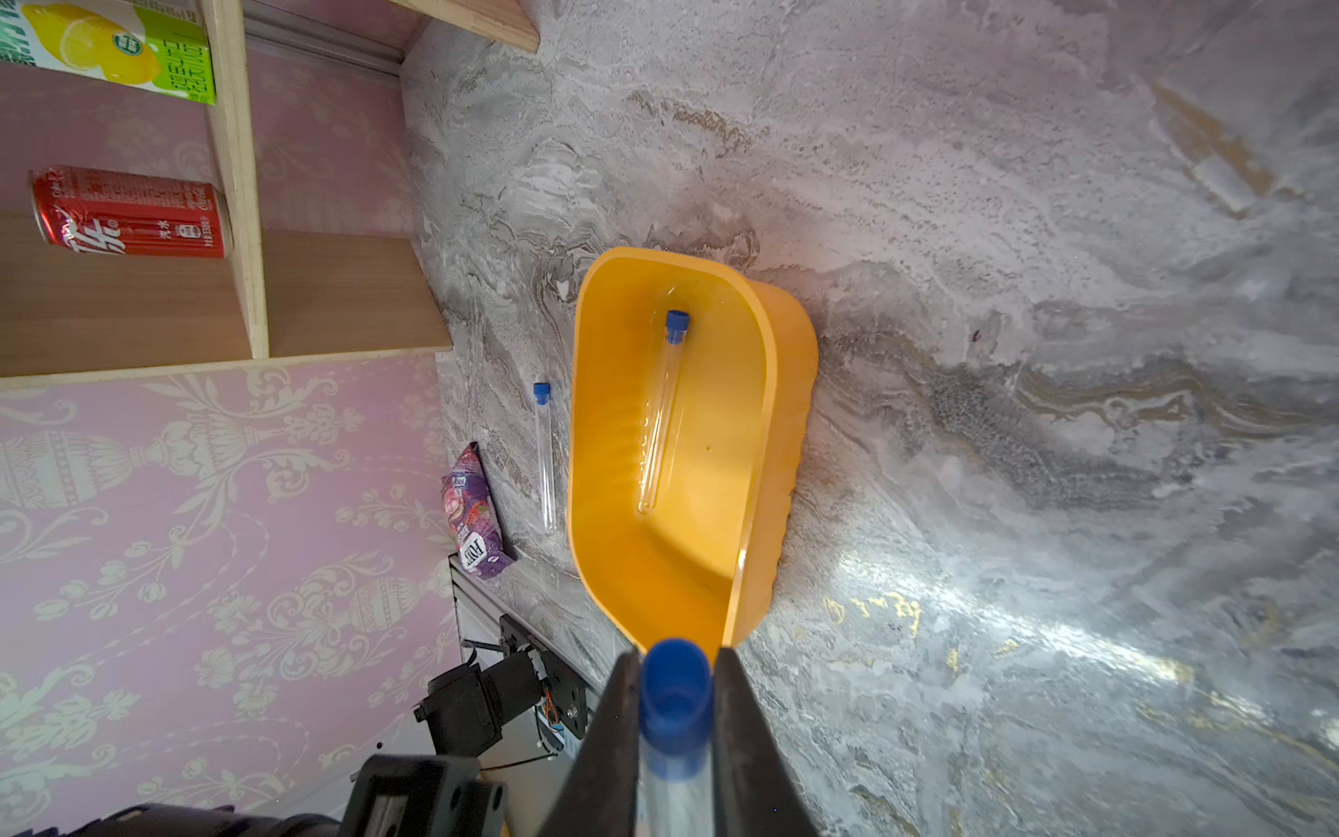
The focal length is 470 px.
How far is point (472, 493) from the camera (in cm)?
63.2
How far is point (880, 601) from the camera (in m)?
0.26
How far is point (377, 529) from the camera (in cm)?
74.6
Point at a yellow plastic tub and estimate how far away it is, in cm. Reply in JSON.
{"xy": [676, 568], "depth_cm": 37.3}
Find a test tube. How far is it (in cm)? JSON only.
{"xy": [676, 321], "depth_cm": 32.5}
